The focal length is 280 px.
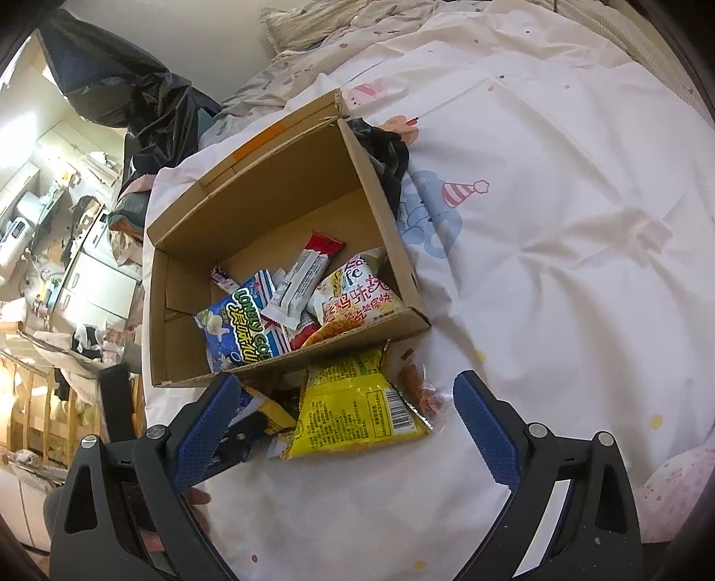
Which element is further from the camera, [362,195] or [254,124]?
[254,124]

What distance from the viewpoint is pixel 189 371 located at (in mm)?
288

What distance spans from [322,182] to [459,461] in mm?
288

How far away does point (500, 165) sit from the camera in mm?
226

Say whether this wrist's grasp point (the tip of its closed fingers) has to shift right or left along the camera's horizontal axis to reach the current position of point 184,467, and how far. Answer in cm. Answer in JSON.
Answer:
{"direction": "left", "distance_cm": 4.9}

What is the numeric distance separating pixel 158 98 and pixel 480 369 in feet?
3.898

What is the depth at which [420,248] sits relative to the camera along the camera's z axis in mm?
257

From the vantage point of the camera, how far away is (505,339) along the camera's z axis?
0.176 m

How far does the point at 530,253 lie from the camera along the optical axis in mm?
189

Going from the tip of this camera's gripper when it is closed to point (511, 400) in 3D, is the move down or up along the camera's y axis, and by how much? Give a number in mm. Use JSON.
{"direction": "down", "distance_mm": 35}

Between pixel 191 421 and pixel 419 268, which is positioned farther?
pixel 419 268

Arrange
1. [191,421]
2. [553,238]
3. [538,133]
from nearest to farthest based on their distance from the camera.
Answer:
[191,421]
[553,238]
[538,133]

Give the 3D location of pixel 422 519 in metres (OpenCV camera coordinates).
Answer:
(0.057, 0.166, 0.150)

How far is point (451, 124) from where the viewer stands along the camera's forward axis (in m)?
0.283

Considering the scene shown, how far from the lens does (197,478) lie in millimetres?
64

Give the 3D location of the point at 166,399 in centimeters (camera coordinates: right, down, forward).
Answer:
(-29.5, 16.8, 36.1)

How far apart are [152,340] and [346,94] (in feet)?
1.747

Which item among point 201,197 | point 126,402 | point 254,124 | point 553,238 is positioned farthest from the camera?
point 254,124

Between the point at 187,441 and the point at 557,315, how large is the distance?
0.225 metres

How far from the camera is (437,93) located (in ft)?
1.060

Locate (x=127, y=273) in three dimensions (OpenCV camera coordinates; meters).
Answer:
(-2.263, -0.246, 2.173)

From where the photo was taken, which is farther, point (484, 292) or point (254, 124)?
point (254, 124)

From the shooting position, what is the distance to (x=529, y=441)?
0.200 ft

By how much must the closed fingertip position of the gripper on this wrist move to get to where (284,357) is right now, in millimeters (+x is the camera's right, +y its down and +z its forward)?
(-43, 4, 51)

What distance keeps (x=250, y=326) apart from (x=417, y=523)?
9.51 inches

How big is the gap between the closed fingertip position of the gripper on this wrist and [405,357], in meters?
0.103

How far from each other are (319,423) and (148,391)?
0.439m
